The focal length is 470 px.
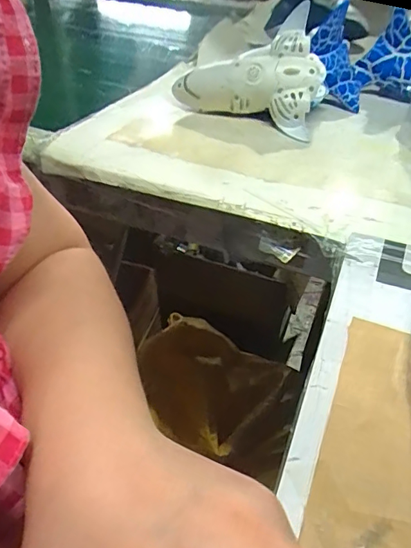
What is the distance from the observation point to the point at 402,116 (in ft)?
1.669

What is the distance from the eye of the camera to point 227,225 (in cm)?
38.2

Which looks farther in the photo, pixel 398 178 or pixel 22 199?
pixel 398 178

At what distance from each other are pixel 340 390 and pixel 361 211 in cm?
16.6

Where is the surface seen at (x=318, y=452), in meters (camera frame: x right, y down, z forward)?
(0.055, 0.087, 0.229)

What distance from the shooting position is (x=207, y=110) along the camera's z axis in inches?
20.08

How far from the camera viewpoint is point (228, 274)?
119.1cm

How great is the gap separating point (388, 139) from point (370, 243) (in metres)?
0.194

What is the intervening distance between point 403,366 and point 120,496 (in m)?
0.189

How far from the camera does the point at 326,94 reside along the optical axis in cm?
54.5

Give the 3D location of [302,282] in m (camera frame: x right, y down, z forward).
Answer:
(0.222, 0.019, 1.077)

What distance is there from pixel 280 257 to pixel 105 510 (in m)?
0.262

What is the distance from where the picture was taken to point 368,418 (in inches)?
9.58

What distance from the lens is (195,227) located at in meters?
0.400

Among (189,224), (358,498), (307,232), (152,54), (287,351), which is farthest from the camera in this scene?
(287,351)

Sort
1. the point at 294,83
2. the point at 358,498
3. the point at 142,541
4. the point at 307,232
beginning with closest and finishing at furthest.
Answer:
the point at 142,541 < the point at 358,498 < the point at 307,232 < the point at 294,83

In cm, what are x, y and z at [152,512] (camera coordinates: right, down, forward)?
(-1.5, 6.7, 13.4)

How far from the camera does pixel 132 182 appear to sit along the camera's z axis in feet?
1.291

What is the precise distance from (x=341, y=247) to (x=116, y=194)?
19.6 cm

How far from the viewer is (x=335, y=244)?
13.41 inches

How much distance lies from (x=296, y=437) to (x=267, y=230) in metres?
0.174

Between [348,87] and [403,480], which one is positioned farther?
[348,87]

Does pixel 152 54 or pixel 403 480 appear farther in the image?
pixel 152 54
